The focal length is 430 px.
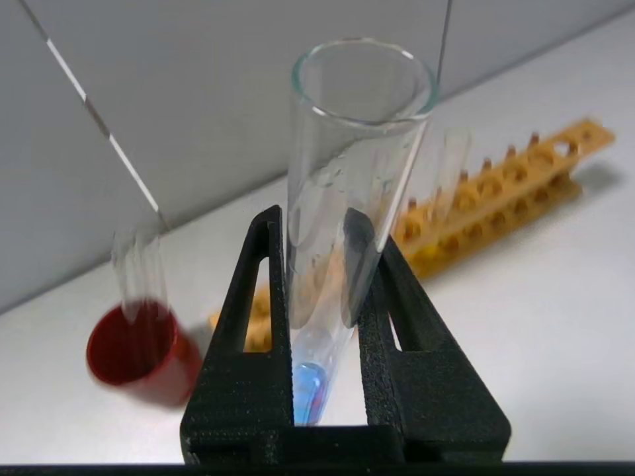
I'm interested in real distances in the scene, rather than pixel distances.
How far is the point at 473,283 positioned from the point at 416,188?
13.5 cm

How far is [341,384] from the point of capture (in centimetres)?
40.0

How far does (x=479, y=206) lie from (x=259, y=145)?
25.6 cm

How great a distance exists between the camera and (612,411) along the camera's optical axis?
1.210ft

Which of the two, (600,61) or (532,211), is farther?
(600,61)

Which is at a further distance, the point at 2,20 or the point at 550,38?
the point at 550,38

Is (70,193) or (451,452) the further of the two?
(70,193)

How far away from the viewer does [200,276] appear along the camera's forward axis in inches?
18.99

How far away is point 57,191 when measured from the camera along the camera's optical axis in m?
0.416

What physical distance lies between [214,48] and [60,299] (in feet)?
1.121

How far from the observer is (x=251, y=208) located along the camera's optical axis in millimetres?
532

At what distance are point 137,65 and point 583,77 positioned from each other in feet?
1.876

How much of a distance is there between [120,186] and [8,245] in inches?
5.31

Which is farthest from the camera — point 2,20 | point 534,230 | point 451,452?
point 534,230

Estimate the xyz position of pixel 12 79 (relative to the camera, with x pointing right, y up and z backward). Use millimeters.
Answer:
(-252, 132, -328)

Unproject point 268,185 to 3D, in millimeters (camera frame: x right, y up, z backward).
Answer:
(-65, 69, -555)

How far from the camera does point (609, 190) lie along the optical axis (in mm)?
492

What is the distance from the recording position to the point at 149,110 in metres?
0.409

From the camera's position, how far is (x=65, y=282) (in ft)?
1.648

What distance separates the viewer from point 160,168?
462 millimetres

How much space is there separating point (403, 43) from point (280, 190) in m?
0.226

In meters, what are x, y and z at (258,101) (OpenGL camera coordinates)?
(-0.065, 0.151, -0.465)

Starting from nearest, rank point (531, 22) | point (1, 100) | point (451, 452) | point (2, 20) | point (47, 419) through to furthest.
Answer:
point (451, 452), point (2, 20), point (1, 100), point (47, 419), point (531, 22)
